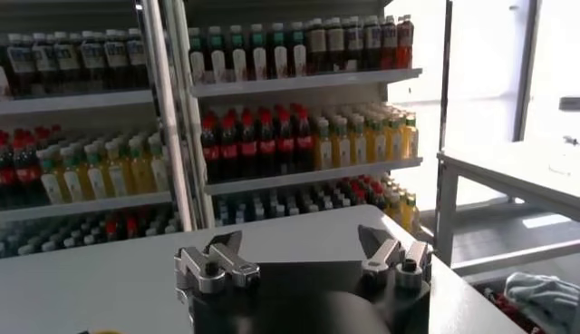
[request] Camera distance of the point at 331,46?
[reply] 1.12 meters
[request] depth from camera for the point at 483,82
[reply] 1.87 meters
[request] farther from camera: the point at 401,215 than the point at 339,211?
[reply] yes
